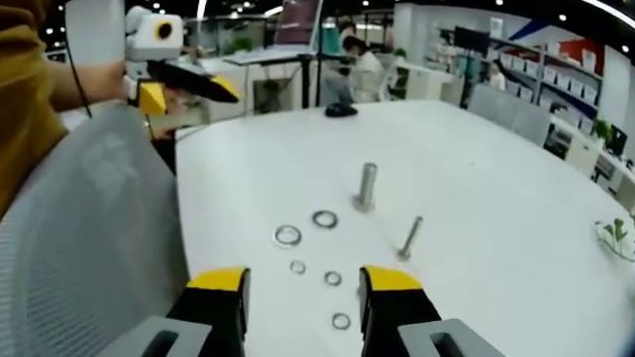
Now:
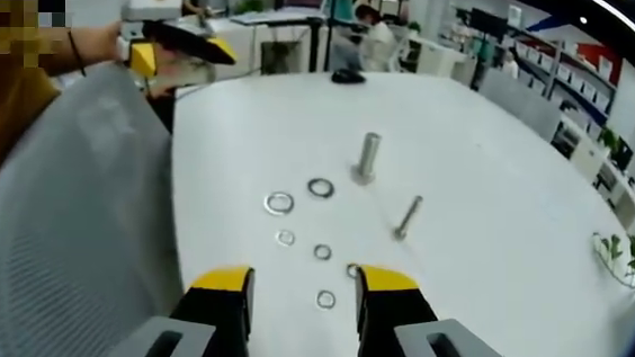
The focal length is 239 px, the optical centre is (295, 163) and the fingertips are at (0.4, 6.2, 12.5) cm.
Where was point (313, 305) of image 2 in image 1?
[328, 328]
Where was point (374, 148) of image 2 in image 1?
[372, 177]
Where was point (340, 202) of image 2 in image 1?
[344, 230]
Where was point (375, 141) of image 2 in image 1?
[373, 170]
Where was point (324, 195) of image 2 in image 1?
[329, 225]
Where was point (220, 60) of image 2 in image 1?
[222, 98]
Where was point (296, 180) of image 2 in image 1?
[301, 214]
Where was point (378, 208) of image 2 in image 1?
[381, 233]
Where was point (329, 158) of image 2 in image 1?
[330, 190]
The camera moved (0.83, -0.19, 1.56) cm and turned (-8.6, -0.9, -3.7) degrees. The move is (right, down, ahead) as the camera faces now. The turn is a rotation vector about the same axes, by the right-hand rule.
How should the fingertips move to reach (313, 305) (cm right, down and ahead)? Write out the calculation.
Match in image 1: (328, 328)
Lens distortion: too large to triangulate
Estimated depth ≈ 17.9 cm
Right of the camera ≈ 1.5 cm
Down from the camera ≈ 12.2 cm
From the fingertips = (right, down, depth) - fingertips = (1.5, 12.2, 17.9) - (0.4, 6.2, 12.5) = (1.1, 6.0, 5.4) cm
Is that point where the fingertips would close? no
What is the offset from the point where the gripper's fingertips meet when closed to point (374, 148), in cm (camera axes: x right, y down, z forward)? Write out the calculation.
Match in image 1: (372, 177)
Lens distortion: small
With the camera's turn undone = (372, 177) rotated by (8.6, 0.9, 3.7) degrees = (376, 146)
Disparity in x = 376 - 374 = 2 px, too small to triangulate
Estimated depth ≈ 28.3 cm
Right of the camera ≈ 9.7 cm
Down from the camera ≈ -1.9 cm
From the fingertips = (right, down, depth) - fingertips = (9.7, -1.9, 28.3) - (0.4, 6.2, 12.5) = (9.3, -8.1, 15.8) cm
Is that point where the fingertips would close? no
